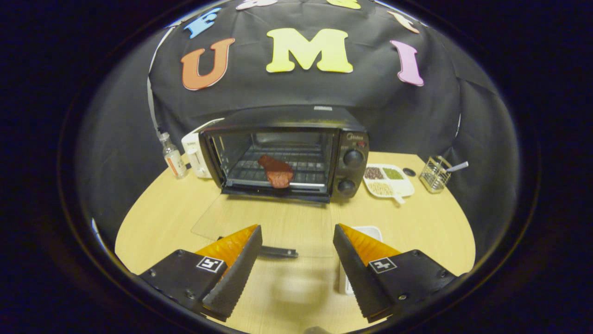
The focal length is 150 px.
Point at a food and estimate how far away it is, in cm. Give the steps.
Location: (279, 170)
Opposite edges: (266, 176), (287, 164)
Apparent size = sqrt((287 - 266)^2 + (176 - 164)^2) = 24 px
Real size ≈ 5.7 cm
Depth = focal length * real size / apparent size = 150 * 5.7 / 24 = 35.6 cm
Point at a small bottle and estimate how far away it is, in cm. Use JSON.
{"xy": [172, 154], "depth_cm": 37.5}
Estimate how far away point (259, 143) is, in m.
0.508
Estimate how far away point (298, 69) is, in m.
0.465
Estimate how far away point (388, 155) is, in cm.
55.9
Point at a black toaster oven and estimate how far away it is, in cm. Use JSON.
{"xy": [318, 150], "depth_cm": 49.1}
